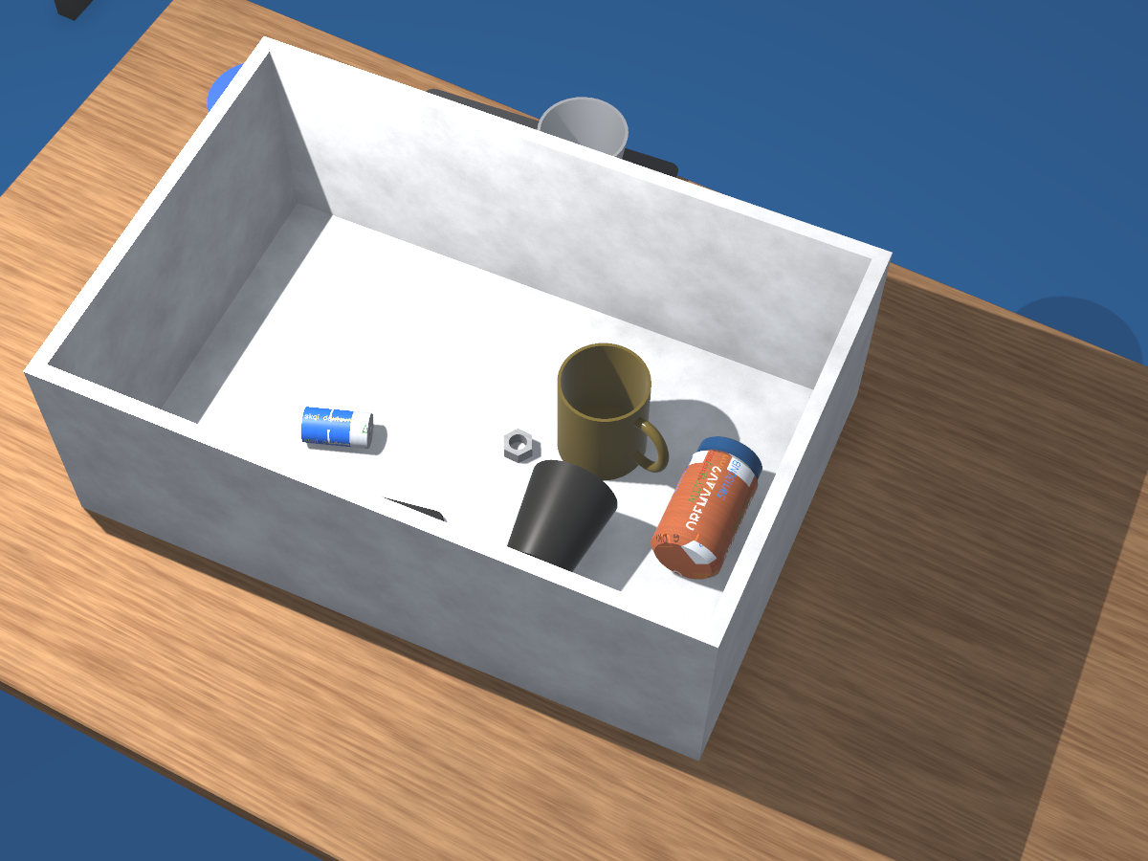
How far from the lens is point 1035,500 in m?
1.716

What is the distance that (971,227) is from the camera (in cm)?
308.1

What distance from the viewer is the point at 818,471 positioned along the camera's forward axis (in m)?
1.670

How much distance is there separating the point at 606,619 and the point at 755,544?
127 mm

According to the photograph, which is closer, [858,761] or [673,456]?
[858,761]

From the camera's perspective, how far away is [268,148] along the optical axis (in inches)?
69.90

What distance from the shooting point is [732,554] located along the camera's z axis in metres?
1.681

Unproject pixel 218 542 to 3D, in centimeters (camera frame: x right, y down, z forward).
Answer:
(-30.8, 9.7, 163.8)

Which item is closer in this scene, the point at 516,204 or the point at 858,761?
the point at 858,761

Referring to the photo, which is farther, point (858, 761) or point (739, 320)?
point (739, 320)

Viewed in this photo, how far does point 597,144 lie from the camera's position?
6.197 feet

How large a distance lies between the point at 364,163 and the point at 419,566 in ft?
1.523

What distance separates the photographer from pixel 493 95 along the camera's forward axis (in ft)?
10.575

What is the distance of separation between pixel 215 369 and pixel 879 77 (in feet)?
5.877

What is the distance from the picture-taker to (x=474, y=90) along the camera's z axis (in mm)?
3229

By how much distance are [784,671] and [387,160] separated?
1.958ft

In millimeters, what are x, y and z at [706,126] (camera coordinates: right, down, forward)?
(224, -513, 3190)
